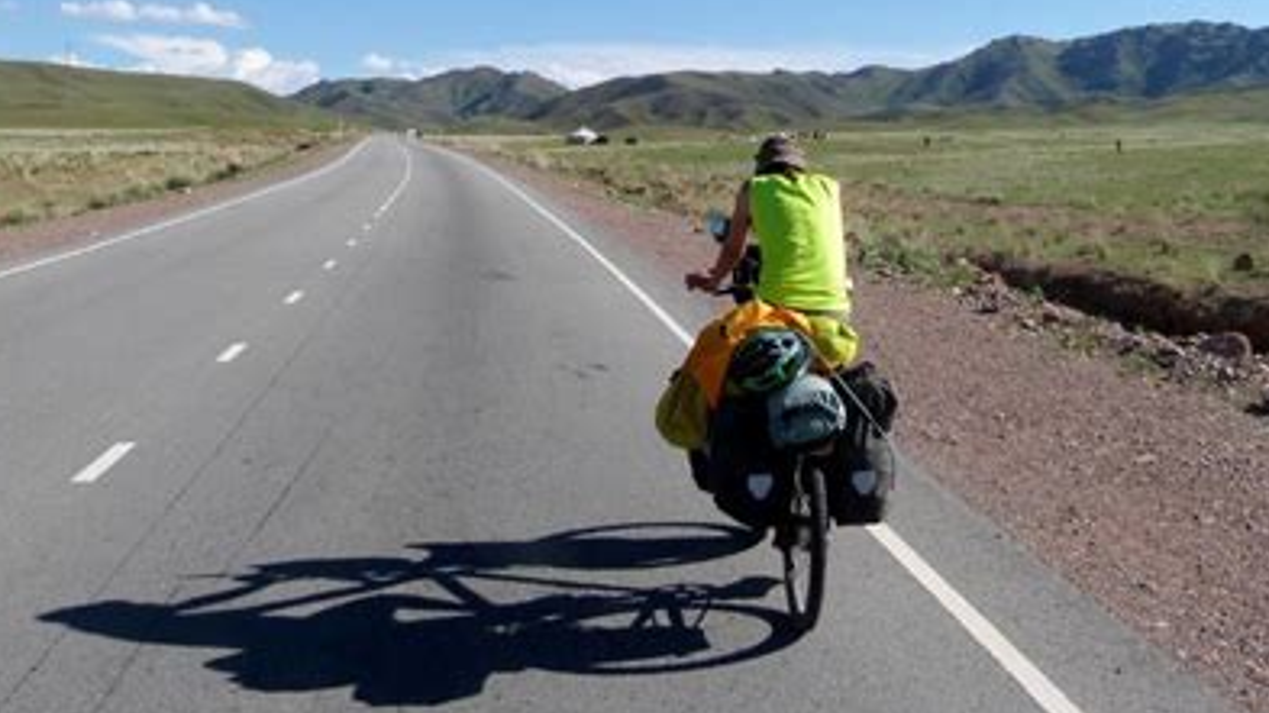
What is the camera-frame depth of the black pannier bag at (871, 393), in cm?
670.7
